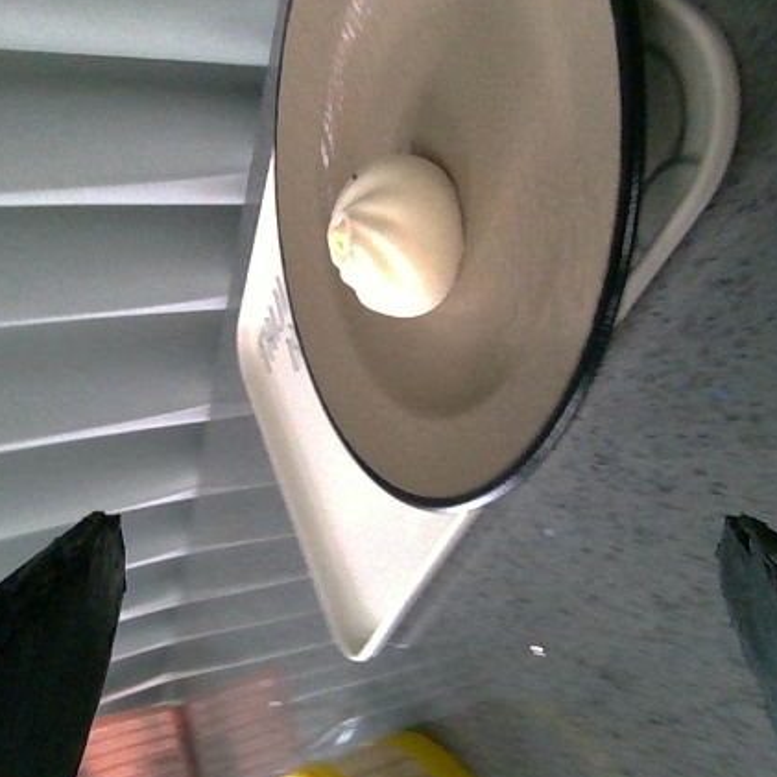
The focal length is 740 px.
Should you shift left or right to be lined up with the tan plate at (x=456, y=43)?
right
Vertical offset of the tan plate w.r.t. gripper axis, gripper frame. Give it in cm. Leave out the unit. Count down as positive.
-4.2
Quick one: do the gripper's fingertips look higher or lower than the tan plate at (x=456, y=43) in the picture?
lower
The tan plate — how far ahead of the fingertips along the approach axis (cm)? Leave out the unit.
18.7
